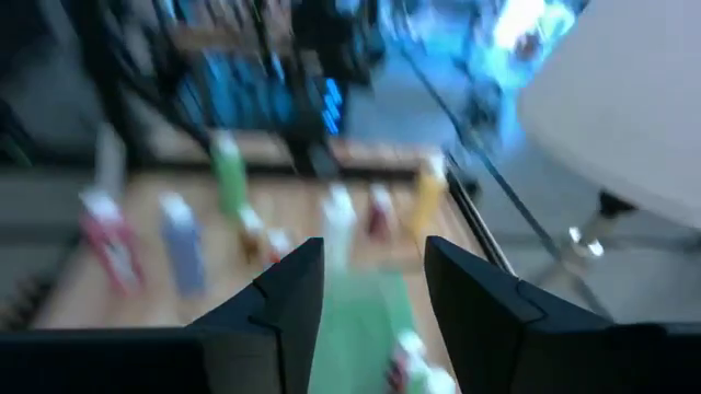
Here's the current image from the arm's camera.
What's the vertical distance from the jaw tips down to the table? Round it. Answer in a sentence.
The tips are 42 centimeters up.

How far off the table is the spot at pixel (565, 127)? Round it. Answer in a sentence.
Its height is 39 centimeters.

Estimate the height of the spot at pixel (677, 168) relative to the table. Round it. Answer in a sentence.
It's 40 centimeters up.

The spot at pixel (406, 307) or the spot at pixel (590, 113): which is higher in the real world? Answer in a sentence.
The spot at pixel (590, 113) is higher.

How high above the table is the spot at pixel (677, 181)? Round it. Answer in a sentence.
Its height is 39 centimeters.

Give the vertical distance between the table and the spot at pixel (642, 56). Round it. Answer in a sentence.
It's 45 centimeters up.

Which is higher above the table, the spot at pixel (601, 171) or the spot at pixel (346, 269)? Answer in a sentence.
The spot at pixel (601, 171) is higher.

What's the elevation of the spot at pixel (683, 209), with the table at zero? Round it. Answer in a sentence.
It's 38 centimeters up.

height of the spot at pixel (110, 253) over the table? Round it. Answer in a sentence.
It's 10 centimeters up.

